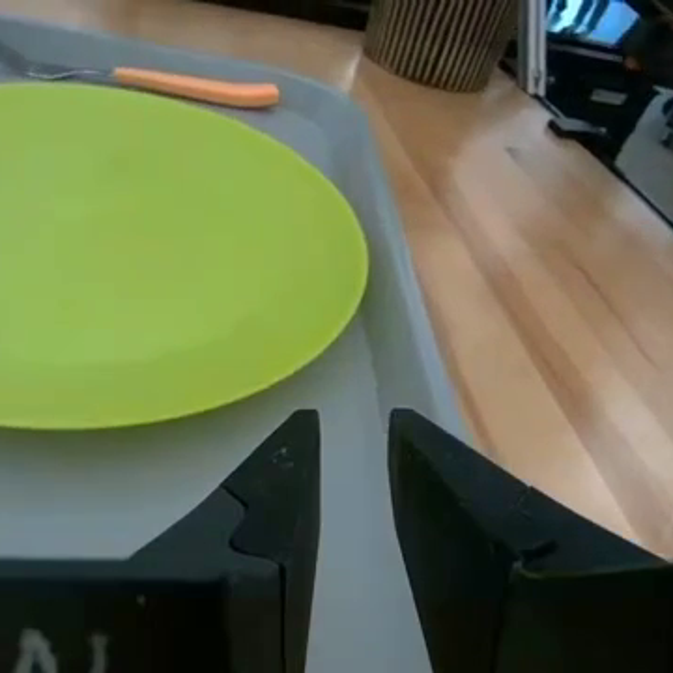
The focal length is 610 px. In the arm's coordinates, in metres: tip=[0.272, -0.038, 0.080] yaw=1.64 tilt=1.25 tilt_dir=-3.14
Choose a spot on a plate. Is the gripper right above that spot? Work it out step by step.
Plate: pixel (38, 255)
Where the gripper would land: (271, 656)
Offset right in the image ≈ -0.108 m
Offset up in the image ≈ 0.145 m
Image right, in the arm's axes = (cos(yaw), sin(yaw)) = (cos(1.64), sin(1.64)) = (-0.069, 0.998)
Image up, in the arm's axes = (-sin(yaw), cos(yaw)) = (-0.998, -0.069)
Move = offset right × image right + offset up × image up = -0.108 × (-0.069, 0.998) + 0.145 × (-0.998, -0.069) = (-0.137, -0.118) m
New position = tip + move = (0.272, -0.038) + (-0.137, -0.118) = (0.135, -0.156) m
Length of the move = √((-0.137)² + (-0.118)²) = 0.181 m
Lined up (within 0.02 m)? 0.181 ≥ 0.02, so no
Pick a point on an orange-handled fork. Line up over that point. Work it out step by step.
Orange-handled fork: pixel (238, 94)
Where the gripper would land: (271, 656)
Offset right in the image ≈ -0.042 m
Offset up in the image ≈ 0.331 m
Image right, in the arm's axes = (cos(yaw), sin(yaw)) = (cos(1.64), sin(1.64)) = (-0.069, 0.998)
Image up, in the arm's axes = (-sin(yaw), cos(yaw)) = (-0.998, -0.069)
Move = offset right × image right + offset up × image up = -0.042 × (-0.069, 0.998) + 0.331 × (-0.998, -0.069) = (-0.327, -0.065) m
New position = tip + move = (0.272, -0.038) + (-0.327, -0.065) = (-0.055, -0.103) m
Length of the move = √((-0.327)² + (-0.065)²) = 0.333 m
Lined up to begin with (within 0.02 m)? 0.333 ≥ 0.02, so no
